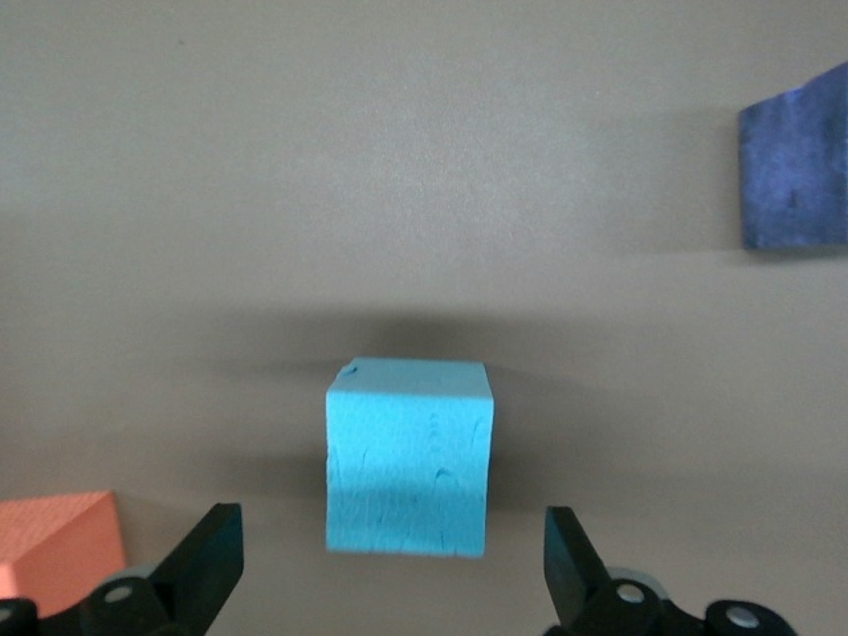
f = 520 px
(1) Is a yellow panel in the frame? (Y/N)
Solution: N.
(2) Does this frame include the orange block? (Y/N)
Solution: Y.
